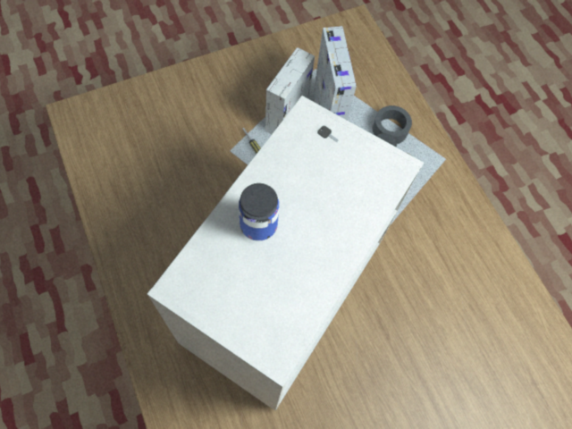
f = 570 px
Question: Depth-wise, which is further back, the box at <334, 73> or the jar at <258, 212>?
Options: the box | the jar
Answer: the box

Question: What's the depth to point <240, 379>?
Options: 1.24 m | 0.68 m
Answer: 1.24 m

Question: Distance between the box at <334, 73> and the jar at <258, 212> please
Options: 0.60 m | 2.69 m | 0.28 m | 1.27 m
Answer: 0.60 m

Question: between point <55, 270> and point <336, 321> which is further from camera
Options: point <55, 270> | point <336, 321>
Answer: point <55, 270>

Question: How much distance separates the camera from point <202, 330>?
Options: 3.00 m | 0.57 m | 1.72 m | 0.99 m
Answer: 0.99 m

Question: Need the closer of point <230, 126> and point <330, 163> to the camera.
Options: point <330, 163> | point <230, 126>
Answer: point <330, 163>

